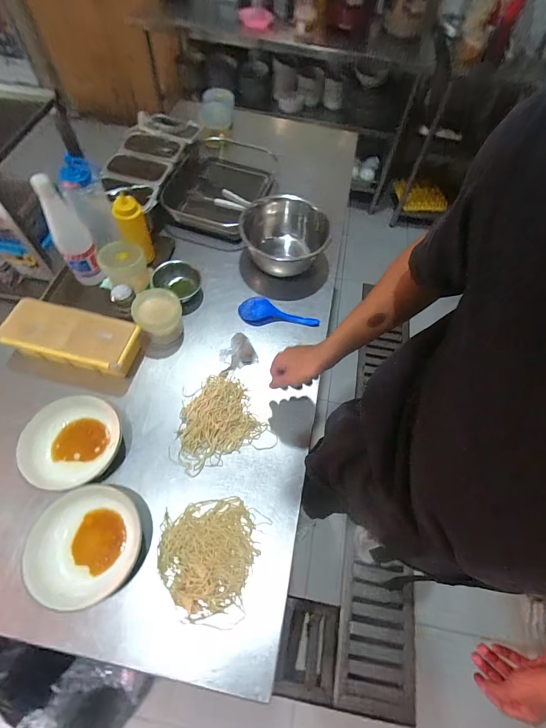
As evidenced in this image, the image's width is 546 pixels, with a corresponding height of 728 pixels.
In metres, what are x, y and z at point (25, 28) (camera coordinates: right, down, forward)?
(-1.373, -1.859, 1.813)

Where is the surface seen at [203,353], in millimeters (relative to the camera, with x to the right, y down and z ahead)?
(-166, -25, 784)

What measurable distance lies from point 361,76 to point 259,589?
78.35 inches

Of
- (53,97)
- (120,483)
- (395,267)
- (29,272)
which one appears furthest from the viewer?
(29,272)

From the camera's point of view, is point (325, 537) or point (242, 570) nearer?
point (242, 570)

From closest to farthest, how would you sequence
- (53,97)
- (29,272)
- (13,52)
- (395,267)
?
(395,267)
(53,97)
(29,272)
(13,52)

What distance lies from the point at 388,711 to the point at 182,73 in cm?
272.3

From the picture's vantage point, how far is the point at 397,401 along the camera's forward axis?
0.40 m

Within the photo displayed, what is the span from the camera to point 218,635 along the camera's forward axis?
0.52 metres

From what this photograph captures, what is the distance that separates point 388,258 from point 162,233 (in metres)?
1.86

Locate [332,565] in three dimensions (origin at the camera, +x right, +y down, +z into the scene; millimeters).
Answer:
(231, 781, 1267)

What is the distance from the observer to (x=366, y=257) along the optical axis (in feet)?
7.41

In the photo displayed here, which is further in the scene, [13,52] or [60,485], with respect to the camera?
[13,52]

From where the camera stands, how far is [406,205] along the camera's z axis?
6.966ft

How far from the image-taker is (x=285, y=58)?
4.852 feet

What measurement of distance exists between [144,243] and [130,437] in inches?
17.99

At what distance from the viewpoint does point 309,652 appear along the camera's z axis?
116.0cm

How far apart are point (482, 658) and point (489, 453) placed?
1.458ft

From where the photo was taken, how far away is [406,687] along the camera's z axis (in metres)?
1.09

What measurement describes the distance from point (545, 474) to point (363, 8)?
1.88 m

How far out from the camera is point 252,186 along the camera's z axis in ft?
3.27

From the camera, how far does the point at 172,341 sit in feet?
2.49

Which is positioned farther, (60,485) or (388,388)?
(60,485)
